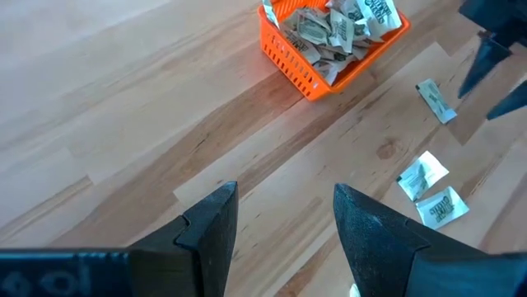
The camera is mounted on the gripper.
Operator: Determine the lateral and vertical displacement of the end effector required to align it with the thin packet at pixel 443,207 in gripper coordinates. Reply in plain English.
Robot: Shift 20.1 cm to the right and 11.4 cm down.
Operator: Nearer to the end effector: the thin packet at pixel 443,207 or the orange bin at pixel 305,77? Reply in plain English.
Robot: It's the orange bin that's closer.
